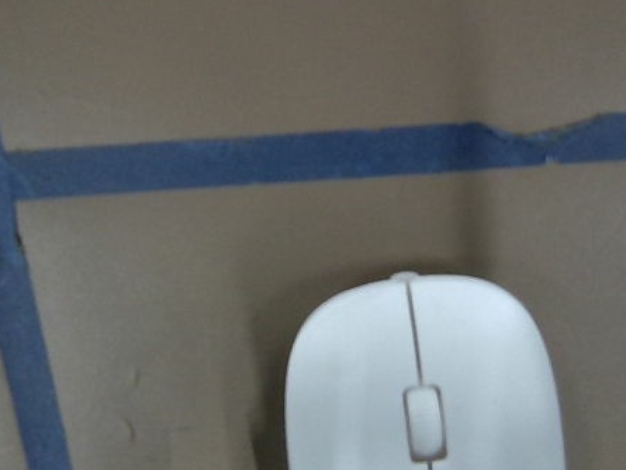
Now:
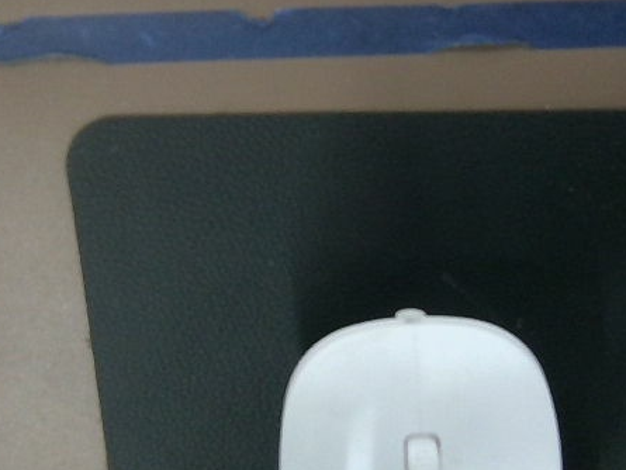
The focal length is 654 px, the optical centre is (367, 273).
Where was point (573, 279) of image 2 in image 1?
out of view
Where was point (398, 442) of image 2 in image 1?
moved
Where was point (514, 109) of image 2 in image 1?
out of view
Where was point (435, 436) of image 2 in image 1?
moved
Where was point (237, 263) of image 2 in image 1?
out of view
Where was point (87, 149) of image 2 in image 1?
out of view
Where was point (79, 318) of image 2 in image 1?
out of view
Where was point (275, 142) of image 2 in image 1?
out of view
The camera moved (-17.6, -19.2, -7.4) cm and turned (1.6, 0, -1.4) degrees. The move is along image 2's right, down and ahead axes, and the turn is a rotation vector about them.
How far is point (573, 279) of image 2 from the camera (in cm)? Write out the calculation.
Match in image 1: out of view, so can't triangulate
Depth ≈ 15.5 cm
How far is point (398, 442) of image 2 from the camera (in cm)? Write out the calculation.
Match in image 1: it moved, so can't triangulate
Depth ≈ 13.7 cm
